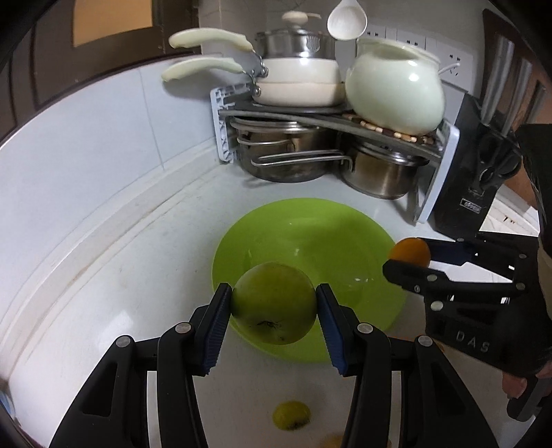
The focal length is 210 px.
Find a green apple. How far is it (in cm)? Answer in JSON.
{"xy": [274, 303], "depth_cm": 9.5}
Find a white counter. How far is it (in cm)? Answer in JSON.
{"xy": [103, 275], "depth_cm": 23.2}
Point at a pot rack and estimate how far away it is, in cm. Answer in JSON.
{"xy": [328, 120], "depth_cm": 25.8}
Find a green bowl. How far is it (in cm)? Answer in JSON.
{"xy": [310, 237], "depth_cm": 27.1}
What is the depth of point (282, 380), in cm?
15.5
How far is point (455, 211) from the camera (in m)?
0.237
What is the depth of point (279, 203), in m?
0.297
